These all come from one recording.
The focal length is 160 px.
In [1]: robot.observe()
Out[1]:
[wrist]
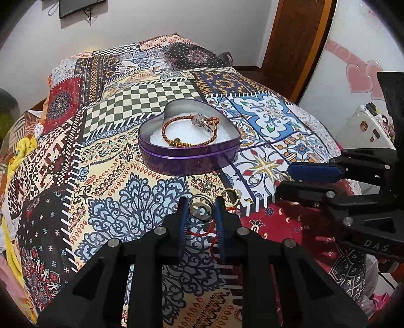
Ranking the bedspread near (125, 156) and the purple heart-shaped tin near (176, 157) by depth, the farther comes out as the bedspread.
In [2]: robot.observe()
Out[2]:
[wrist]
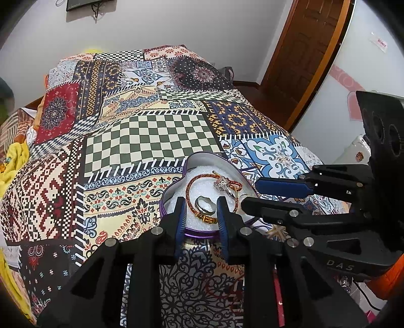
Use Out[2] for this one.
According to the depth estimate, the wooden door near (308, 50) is 1.094 m from the camera.
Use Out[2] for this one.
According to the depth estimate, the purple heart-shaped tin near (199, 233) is 0.118 m from the camera.
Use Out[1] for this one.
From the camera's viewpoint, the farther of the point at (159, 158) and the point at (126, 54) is the point at (126, 54).
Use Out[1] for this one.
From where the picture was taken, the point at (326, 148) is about 0.213 m away.
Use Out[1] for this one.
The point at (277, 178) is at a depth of 0.152 m.
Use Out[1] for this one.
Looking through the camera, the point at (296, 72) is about 1.328 m away.
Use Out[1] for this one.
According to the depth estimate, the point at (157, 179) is 0.144 m from the camera.
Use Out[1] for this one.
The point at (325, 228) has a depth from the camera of 0.099 m.
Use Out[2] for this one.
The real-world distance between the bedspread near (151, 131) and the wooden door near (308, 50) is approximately 1.974 m.
